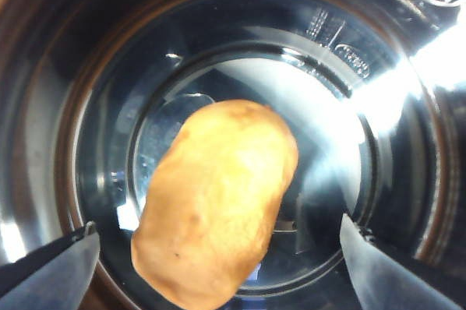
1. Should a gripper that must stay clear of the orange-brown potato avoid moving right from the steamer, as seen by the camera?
Yes
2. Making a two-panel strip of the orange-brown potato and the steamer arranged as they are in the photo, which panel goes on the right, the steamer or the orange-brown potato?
The orange-brown potato
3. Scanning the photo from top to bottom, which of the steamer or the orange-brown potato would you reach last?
The orange-brown potato
